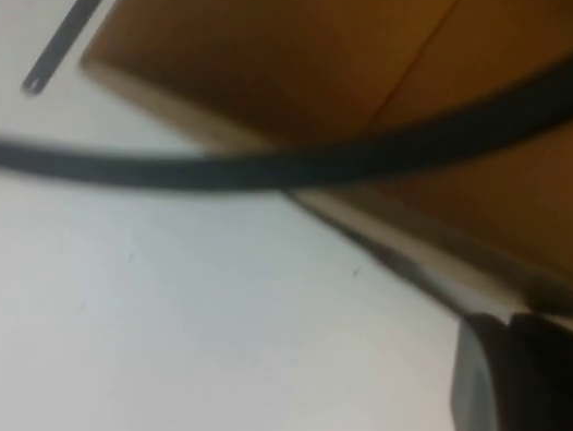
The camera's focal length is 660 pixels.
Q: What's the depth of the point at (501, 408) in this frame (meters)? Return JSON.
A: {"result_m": 0.090}
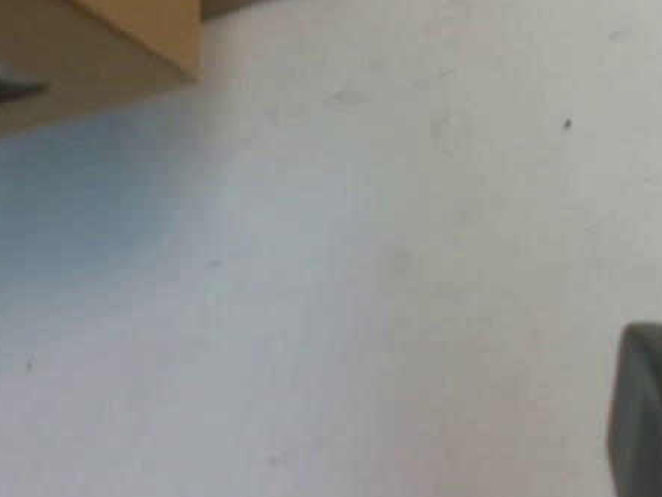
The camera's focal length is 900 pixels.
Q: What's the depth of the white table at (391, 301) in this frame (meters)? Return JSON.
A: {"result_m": 0.393}
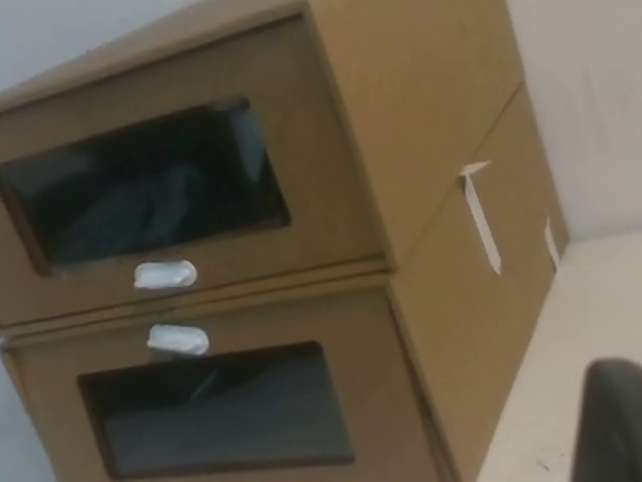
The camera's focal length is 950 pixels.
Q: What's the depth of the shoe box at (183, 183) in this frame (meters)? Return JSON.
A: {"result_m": 0.525}
